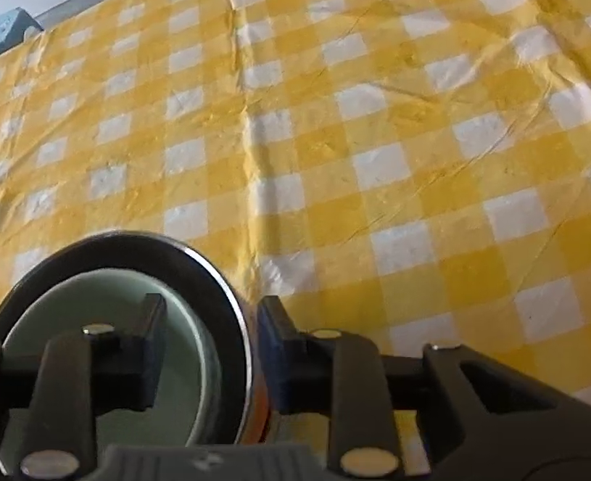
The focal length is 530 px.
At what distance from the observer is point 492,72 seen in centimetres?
33.4

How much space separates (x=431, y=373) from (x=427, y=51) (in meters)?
0.322

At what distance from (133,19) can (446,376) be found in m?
0.525

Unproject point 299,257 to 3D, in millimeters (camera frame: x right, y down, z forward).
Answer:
(2, 9, 309)

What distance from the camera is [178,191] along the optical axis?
363mm

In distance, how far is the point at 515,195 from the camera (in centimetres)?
28.6

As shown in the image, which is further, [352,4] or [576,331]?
[352,4]

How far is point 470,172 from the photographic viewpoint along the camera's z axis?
30.3 cm

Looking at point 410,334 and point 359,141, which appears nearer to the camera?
point 410,334

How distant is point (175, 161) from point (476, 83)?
0.709ft

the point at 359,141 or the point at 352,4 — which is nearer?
the point at 359,141

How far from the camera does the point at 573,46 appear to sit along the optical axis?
0.323 m

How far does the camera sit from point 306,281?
0.981 feet

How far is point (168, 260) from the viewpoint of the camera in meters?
0.194

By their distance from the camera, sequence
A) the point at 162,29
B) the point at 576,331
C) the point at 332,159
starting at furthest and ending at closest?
the point at 162,29 > the point at 332,159 > the point at 576,331

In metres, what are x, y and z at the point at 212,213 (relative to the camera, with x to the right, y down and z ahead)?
(-0.053, -0.017, 0.343)

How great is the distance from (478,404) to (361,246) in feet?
0.746

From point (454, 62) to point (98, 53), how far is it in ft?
1.129

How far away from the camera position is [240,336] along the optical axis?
7.18 inches

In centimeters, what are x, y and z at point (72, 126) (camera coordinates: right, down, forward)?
(-19.3, -9.8, 44.0)

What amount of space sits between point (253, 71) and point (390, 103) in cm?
11.8

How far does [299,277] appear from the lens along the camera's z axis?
0.991ft

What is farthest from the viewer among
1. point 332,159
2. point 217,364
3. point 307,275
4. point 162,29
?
point 162,29
